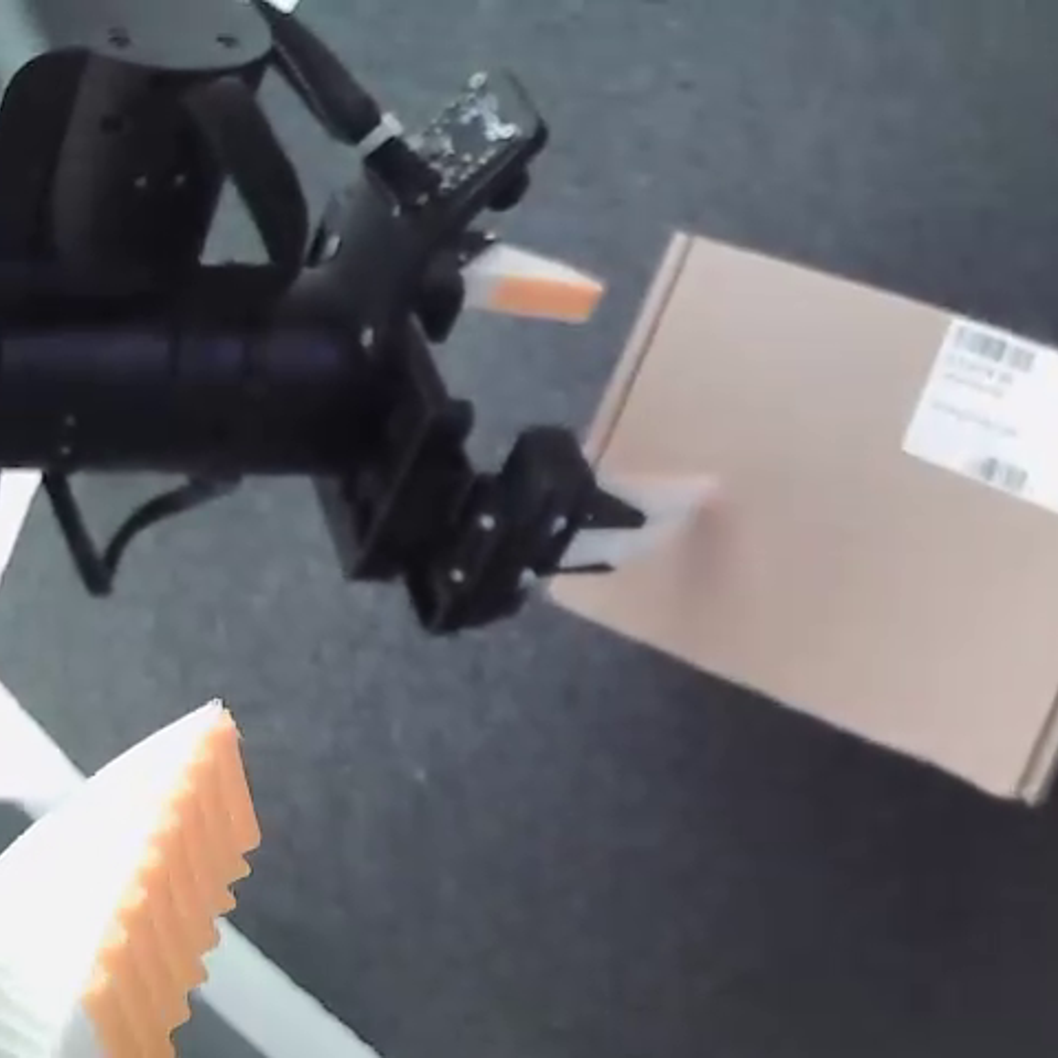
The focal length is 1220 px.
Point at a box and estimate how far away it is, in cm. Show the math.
Pixel: (878, 541)
Opposite edges: (786, 704), (936, 308)
Size in pixels = √((936 − 786)² + (704 − 308)²) = 423 px
Physical size ≈ 12.8 cm
Distance = focal length × physical size ÷ size in pixels = 1220 × 12.8 ÷ 423 = 36.9 cm
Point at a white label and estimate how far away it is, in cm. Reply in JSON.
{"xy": [1028, 422], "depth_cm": 34.1}
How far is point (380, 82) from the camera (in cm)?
58.2
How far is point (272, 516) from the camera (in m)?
0.548
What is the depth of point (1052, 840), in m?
0.401
